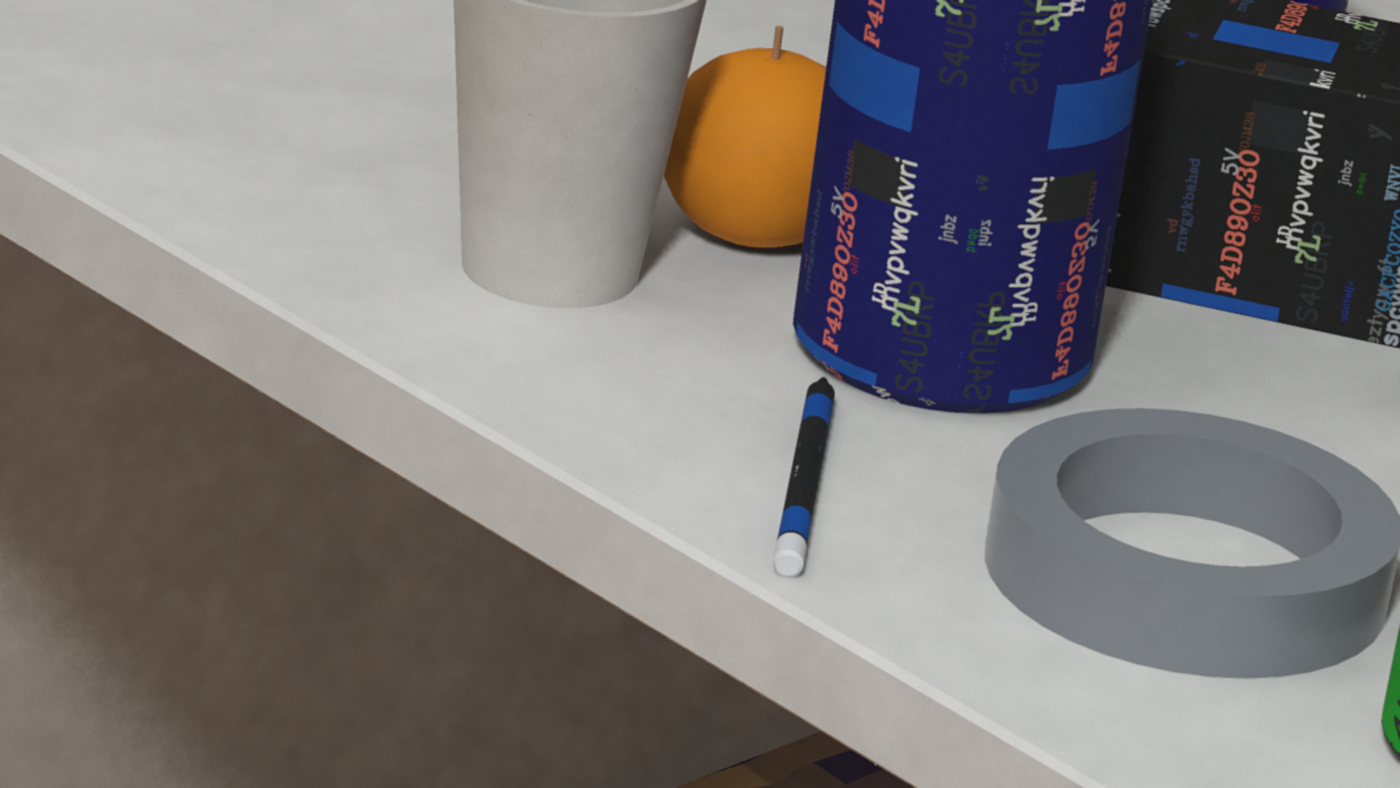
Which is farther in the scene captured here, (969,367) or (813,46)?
(813,46)

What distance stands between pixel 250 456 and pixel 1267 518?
843mm

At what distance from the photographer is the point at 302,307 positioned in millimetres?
1291

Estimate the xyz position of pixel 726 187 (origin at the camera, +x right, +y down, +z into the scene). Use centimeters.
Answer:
(0.8, -6.1, 133.6)

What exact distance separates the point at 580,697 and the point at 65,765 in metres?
0.323

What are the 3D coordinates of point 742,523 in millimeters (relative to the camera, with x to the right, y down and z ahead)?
(11, 34, 1198)

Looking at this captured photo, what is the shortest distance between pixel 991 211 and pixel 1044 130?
0.089 ft

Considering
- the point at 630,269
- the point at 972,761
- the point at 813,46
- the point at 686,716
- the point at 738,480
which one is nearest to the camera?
the point at 972,761

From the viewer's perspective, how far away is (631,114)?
4.205 ft

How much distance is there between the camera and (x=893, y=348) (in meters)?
1.264

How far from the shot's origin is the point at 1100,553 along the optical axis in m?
1.151

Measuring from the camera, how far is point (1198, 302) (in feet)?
4.468

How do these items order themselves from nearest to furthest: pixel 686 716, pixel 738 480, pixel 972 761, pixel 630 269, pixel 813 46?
pixel 972 761
pixel 738 480
pixel 630 269
pixel 813 46
pixel 686 716

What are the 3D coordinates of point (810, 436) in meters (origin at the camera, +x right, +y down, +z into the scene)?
(0.030, 0.012, 1.232)

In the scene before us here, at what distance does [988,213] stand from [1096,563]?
13.6cm

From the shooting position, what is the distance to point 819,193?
1.274 m

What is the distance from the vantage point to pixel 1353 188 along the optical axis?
4.377ft

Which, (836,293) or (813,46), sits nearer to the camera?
(836,293)

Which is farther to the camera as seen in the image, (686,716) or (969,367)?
(686,716)

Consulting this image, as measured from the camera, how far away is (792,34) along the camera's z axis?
1.535 metres

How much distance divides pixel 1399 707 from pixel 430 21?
1.698 feet

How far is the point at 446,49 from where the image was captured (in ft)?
4.878

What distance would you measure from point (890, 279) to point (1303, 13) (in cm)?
20.0
